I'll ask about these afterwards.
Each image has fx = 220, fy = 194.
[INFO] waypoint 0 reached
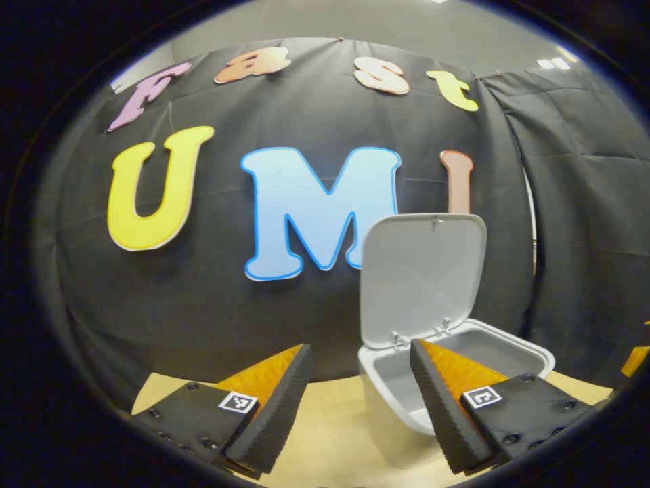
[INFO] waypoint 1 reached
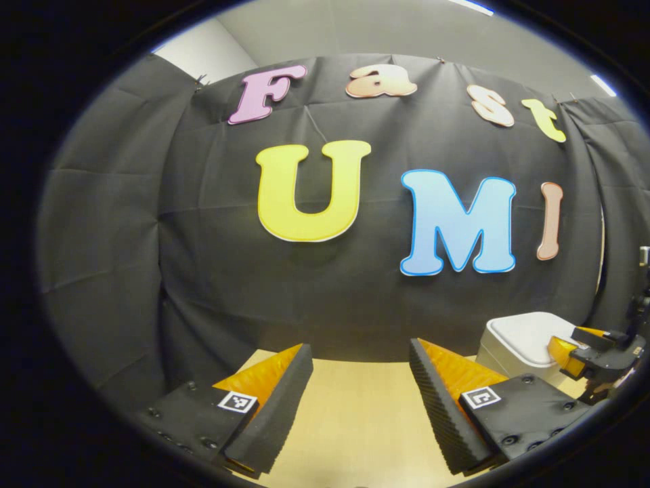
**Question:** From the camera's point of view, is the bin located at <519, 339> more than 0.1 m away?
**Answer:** Yep

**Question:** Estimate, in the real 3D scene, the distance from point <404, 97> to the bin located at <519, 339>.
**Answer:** 0.877 m

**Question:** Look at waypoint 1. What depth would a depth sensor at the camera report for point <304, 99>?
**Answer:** 0.647 m

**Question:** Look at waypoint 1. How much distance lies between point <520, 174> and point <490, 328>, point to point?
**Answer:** 0.614 m

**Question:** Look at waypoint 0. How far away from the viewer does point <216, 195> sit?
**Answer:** 0.447 m

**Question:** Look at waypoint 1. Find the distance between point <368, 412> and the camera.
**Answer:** 0.381 m

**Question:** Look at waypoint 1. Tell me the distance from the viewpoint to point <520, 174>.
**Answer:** 0.481 m

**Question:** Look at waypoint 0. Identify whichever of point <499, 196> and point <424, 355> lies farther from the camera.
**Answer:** Point <499, 196>

